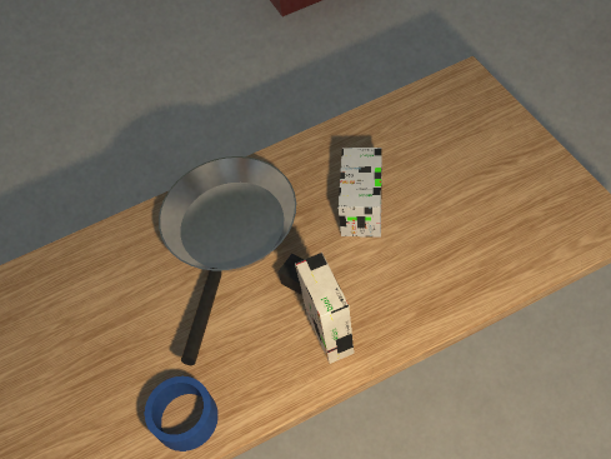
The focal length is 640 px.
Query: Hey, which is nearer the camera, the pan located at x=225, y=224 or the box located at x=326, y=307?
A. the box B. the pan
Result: A.
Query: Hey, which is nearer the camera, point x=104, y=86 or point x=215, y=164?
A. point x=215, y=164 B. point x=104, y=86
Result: A.
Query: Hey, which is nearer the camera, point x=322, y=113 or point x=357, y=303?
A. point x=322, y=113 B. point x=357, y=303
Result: B.
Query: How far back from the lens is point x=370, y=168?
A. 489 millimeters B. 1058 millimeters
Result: B.
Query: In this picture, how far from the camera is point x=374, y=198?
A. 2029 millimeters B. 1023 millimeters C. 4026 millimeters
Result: B.
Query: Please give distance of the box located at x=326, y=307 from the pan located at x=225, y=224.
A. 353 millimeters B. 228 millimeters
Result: A.
